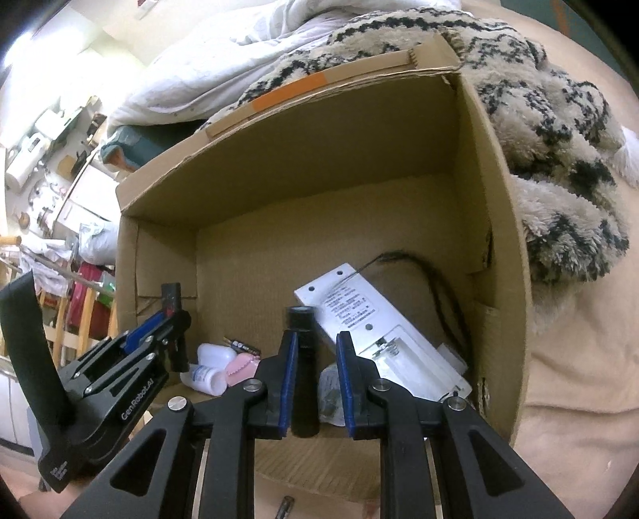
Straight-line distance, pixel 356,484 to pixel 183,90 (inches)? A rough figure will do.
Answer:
About 23 in.
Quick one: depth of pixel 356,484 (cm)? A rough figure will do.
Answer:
It's roughly 9 cm from the lens.
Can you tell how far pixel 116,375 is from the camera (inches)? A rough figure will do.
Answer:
Around 4 in.
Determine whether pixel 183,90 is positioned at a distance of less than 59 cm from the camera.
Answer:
yep
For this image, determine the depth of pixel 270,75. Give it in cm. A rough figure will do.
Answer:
Roughly 27 cm from the viewpoint.
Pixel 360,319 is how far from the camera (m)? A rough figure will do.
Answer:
I'd estimate 0.14 m.
